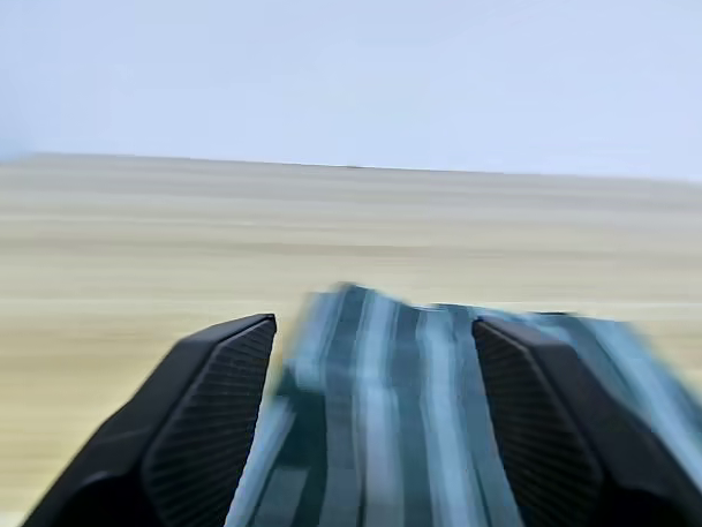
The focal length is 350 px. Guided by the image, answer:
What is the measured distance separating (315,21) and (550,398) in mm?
622

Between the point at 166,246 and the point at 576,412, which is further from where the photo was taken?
the point at 166,246

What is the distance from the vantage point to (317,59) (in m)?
0.565

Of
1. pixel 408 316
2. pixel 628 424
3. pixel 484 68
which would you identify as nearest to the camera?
pixel 628 424

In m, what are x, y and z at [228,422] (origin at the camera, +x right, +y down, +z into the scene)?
(-0.025, 0.033, 0.072)

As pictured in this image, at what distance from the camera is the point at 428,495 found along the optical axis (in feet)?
0.432

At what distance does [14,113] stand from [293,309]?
669 mm

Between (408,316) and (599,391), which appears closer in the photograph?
(599,391)

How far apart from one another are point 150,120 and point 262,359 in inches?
25.55

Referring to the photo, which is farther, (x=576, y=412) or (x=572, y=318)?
(x=572, y=318)

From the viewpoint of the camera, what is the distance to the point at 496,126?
614 mm

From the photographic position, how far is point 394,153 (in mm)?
634

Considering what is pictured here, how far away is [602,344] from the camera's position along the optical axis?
23.7 centimetres

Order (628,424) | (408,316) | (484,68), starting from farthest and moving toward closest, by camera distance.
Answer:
(484,68) → (408,316) → (628,424)

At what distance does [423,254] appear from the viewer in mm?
355

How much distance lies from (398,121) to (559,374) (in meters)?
0.608

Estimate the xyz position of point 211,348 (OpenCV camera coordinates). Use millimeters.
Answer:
(-27, 17, 68)

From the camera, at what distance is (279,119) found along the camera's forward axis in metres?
0.603

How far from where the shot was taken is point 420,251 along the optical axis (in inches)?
14.19

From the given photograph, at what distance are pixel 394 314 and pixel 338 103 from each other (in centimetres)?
45.8

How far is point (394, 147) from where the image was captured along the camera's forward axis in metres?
0.628

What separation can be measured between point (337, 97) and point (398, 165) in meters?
0.152

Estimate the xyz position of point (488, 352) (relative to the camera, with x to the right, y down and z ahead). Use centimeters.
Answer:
(3.5, 2.2, 8.5)
